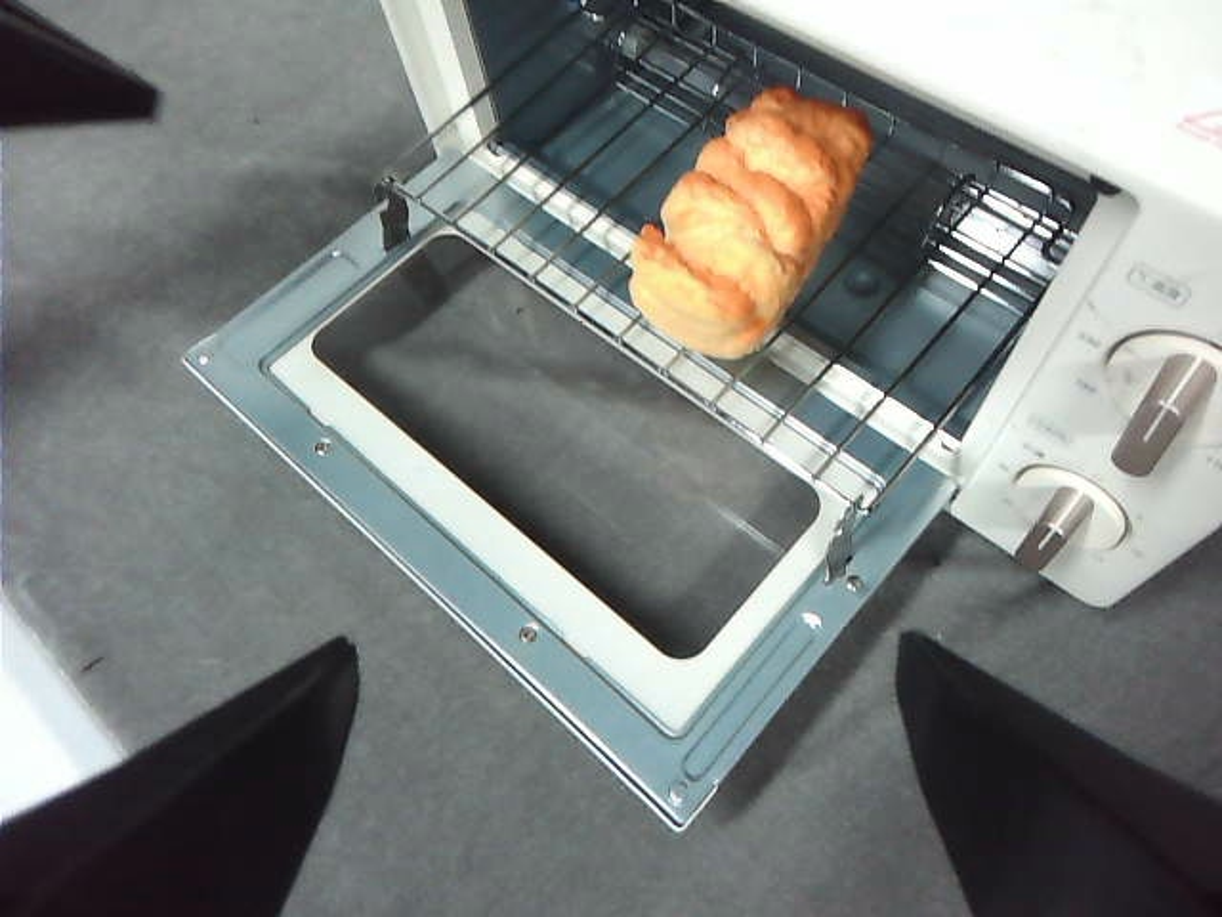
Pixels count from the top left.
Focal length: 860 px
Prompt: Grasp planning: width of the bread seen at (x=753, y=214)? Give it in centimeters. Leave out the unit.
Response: 5.7

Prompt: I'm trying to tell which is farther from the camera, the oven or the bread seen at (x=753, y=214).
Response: oven

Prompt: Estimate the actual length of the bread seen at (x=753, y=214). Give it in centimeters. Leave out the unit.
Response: 10.1

